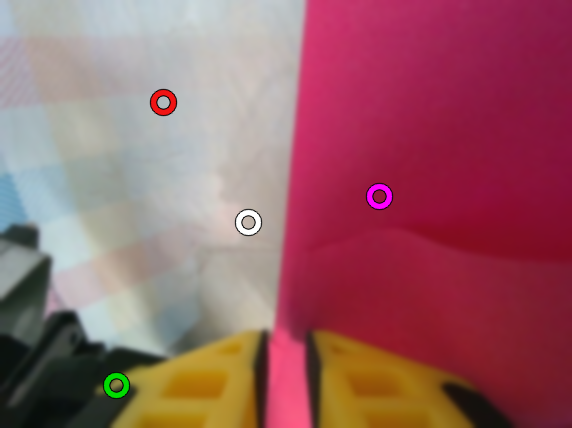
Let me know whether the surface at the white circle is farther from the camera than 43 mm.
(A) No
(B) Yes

(B)

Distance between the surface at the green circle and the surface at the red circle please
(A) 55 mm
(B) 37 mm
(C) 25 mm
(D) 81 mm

(D)

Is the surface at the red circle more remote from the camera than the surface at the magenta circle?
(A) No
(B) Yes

(B)

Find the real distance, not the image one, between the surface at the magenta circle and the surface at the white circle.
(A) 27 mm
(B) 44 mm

(B)

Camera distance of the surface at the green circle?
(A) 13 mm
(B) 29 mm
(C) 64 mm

(C)

